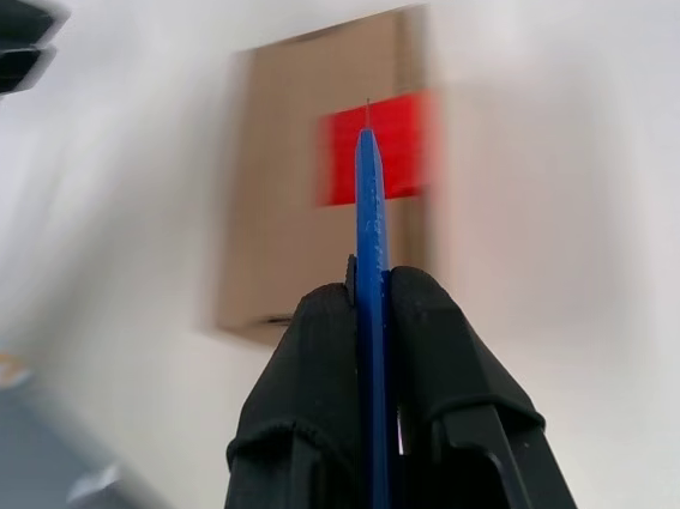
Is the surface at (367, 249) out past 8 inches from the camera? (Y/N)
N
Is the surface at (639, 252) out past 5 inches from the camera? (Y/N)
Y
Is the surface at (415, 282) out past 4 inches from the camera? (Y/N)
N
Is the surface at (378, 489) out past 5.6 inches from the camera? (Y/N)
N
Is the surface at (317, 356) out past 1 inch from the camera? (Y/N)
Y
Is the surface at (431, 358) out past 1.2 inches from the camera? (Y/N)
Y
